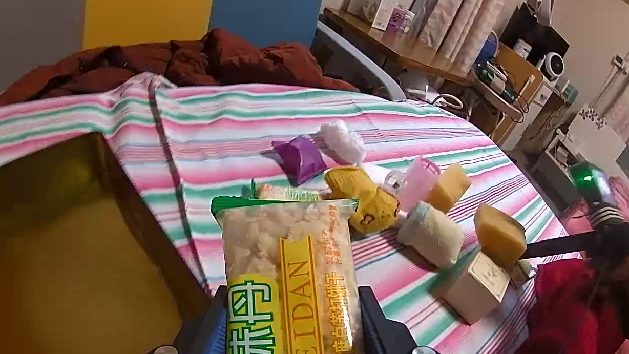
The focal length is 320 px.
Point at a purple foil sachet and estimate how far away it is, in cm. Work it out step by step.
Pixel: (301, 162)
Edges: (290, 140), (313, 179)
Apparent size = sqrt((313 - 290)^2 + (179 - 140)^2) = 45 px
Real size: about 5.2 cm
Depth = focal length * real size / apparent size = 320 * 5.2 / 45 = 37.0 cm
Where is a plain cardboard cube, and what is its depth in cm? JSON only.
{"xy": [480, 287], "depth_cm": 26.9}
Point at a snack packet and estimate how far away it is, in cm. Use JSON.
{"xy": [293, 328], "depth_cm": 9.6}
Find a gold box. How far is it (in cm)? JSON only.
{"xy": [29, 272], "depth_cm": 19.0}
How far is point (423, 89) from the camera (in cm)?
106.0
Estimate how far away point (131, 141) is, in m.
0.316
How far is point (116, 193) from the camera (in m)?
0.262
